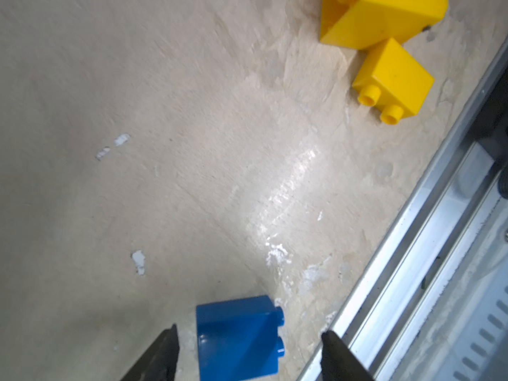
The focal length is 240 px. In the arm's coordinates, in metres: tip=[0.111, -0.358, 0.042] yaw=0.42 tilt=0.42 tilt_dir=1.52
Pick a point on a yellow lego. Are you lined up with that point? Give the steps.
Yellow lego: at (392, 84)
Going straight down, the gripper lands at: (243, 325)
Error right in the picture ≈ 0.071 m
Error up in the picture ≈ 0.103 m
Picture right, in the arm's axes = (cos(yaw), sin(yaw)) = (cos(0.42), sin(0.42)) = (0.913, 0.408)
Picture up, in the arm's axes = (-sin(yaw), cos(yaw)) = (-0.408, 0.913)
Move = error right * picture right + error up * picture up = 0.071 * (0.913, 0.408) + 0.103 * (-0.408, 0.913) = (0.023, 0.123) m
Target = tip + move = (0.111, -0.358) + (0.023, 0.123) = (0.134, -0.235) m
Length of the move = sqrt(0.023^2 + 0.123^2) = 0.125 m
Lined up (within 0.02 m)? 0.125 >= 0.02, so no
